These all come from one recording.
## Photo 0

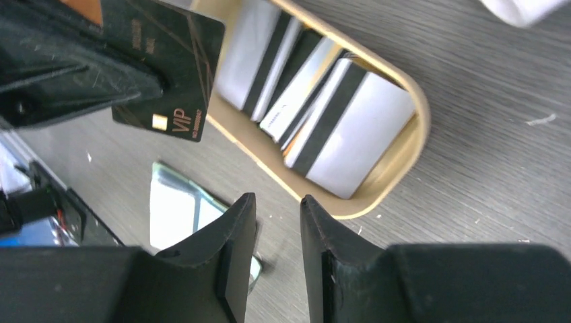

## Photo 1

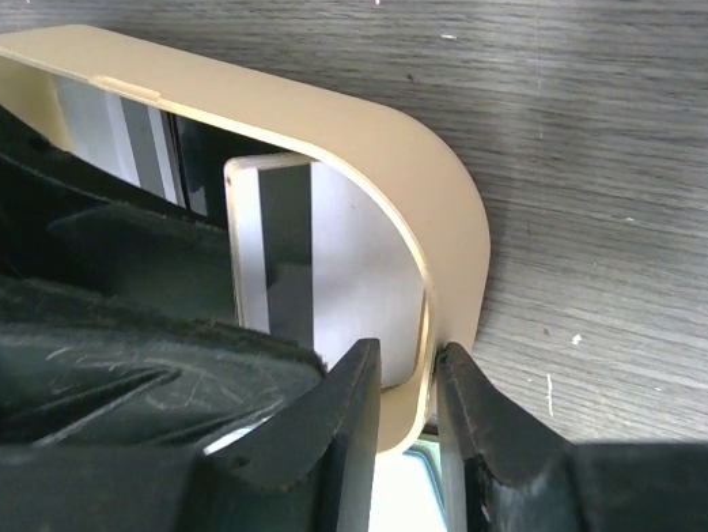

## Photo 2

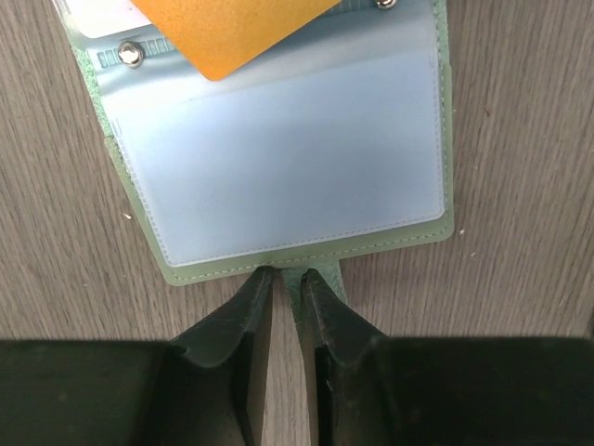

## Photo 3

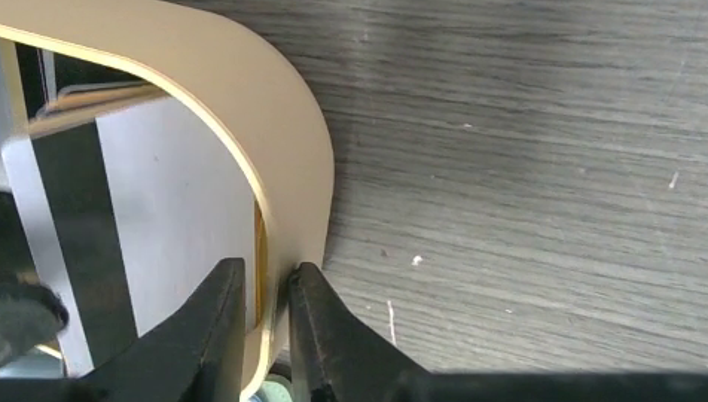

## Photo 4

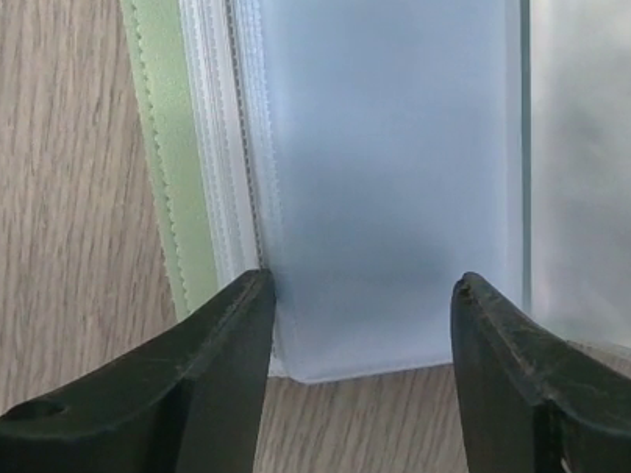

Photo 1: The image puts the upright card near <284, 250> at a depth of sixteen centimetres.
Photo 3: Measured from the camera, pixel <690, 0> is twelve centimetres away.
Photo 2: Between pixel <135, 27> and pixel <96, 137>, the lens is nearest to pixel <135, 27>.
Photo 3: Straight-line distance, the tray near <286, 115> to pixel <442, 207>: five centimetres.
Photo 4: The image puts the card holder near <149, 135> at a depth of sixteen centimetres.
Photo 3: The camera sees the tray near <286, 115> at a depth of fourteen centimetres.
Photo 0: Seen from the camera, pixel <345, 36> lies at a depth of seventeen centimetres.
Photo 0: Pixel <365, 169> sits twenty centimetres from the camera.
